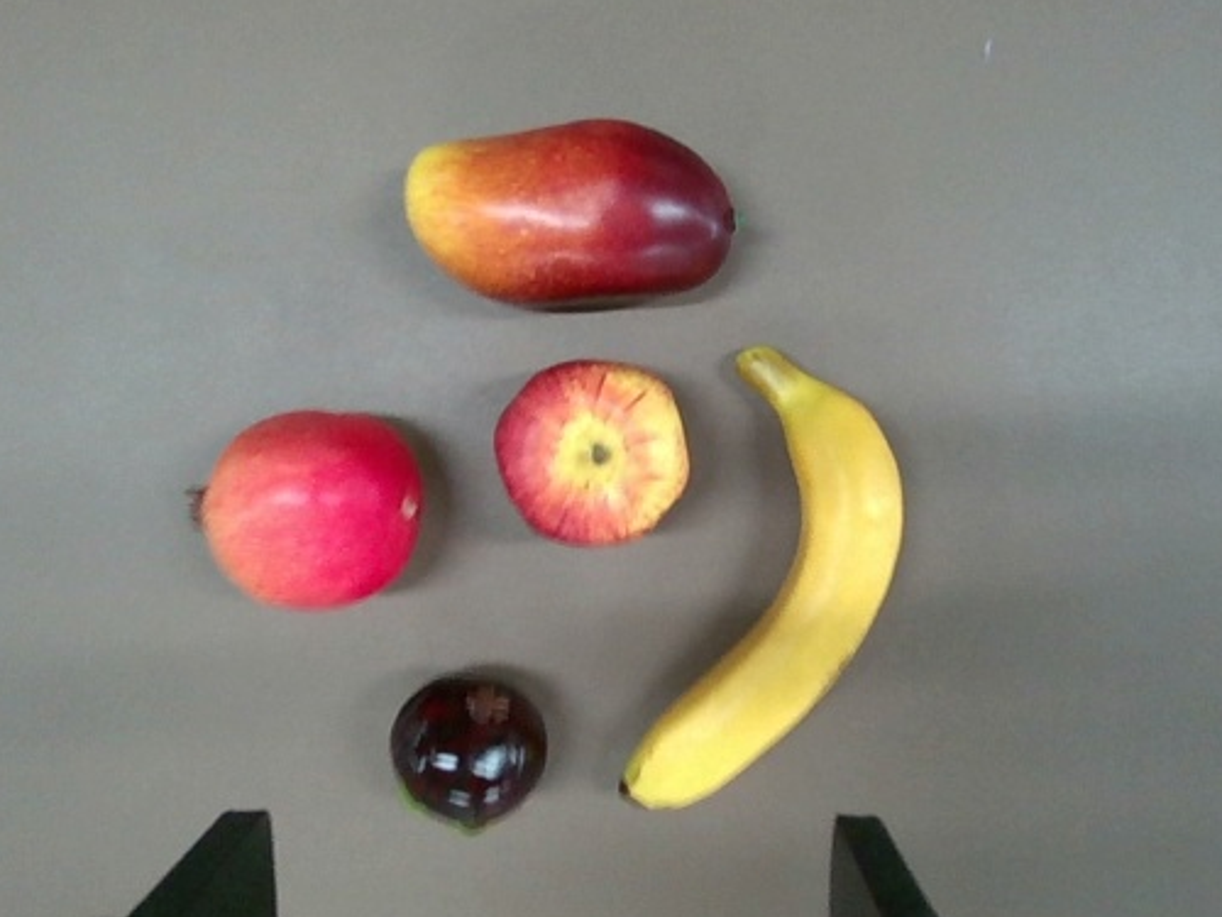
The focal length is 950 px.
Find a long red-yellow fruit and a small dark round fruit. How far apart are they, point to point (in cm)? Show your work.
Long red-yellow fruit: pixel (570, 211), depth: about 32.8 cm
Small dark round fruit: pixel (470, 749), depth: about 35.8 cm
Difference in the image plane: about 19.8 cm
Depth difference = 35.8 - 32.8 = 3.0 cm
Straight-line distance = sqrt(difference in the image plane^2 + depth difference^2) = sqrt(19.8^2 + 3.0^2) = 20.0 cm
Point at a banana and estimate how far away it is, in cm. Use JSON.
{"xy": [788, 597], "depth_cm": 37.1}
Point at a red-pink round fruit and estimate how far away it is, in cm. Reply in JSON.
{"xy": [311, 507], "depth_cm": 33.0}
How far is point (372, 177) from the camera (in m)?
0.384
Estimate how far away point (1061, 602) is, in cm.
39.9
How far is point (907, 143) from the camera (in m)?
0.379
